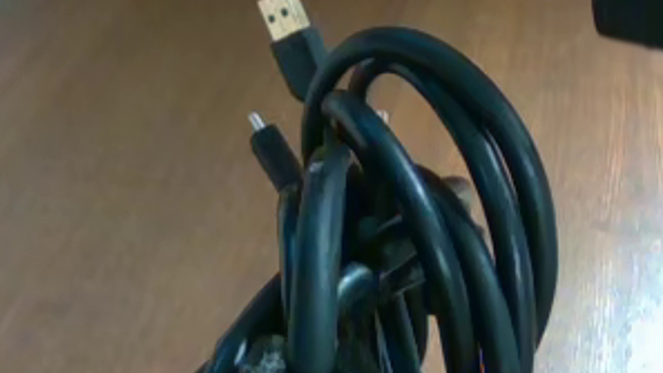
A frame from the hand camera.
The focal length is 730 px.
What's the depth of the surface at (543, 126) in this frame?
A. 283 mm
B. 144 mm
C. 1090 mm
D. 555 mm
D
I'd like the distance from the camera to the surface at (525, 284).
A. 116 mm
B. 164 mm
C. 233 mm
A
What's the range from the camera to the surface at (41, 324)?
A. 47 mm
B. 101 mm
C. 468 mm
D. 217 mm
C
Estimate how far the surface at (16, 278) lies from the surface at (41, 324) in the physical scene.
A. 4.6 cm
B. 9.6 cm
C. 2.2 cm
A
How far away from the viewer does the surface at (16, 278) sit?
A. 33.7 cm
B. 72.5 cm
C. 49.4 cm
C
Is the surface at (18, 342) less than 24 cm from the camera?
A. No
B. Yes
A
